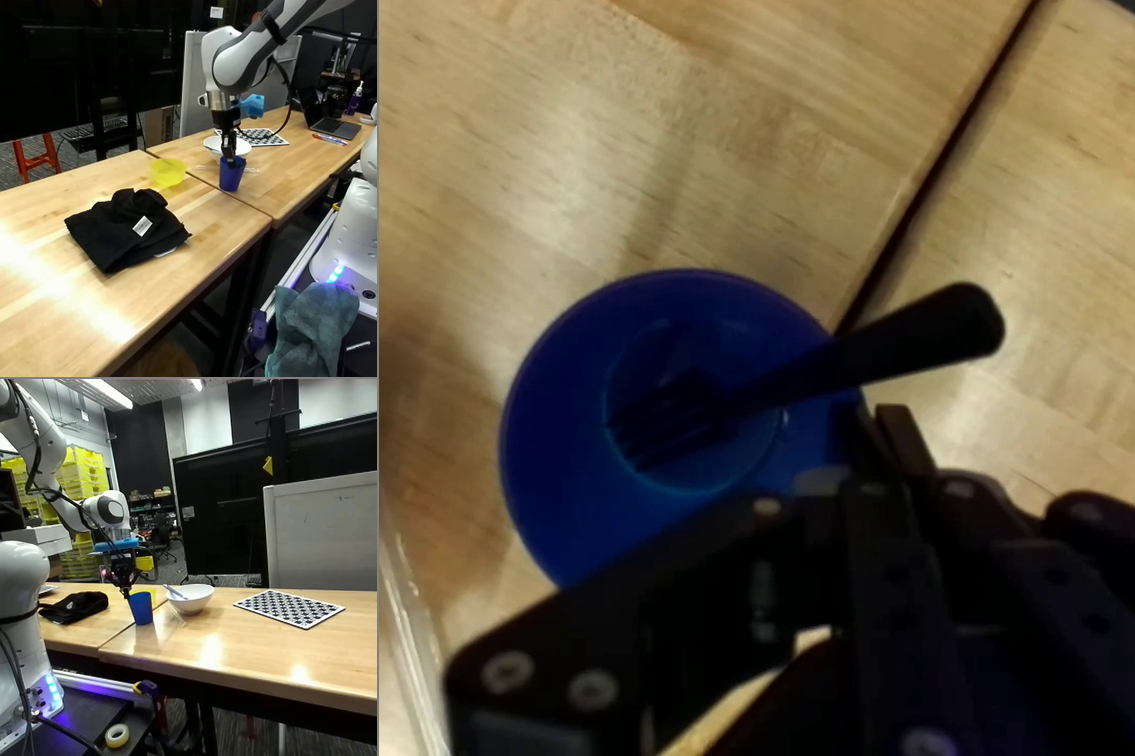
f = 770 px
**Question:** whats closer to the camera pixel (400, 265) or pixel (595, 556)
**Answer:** pixel (595, 556)

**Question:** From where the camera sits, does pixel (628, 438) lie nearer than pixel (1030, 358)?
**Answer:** yes

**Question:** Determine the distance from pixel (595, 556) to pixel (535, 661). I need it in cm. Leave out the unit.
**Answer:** 9.4

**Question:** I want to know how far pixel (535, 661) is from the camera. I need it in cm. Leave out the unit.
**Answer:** 8.6

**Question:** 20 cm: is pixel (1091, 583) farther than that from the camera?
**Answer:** no

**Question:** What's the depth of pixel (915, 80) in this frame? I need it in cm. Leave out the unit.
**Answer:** 25.6

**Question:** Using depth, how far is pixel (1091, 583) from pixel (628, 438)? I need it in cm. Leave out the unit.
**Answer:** 11.5

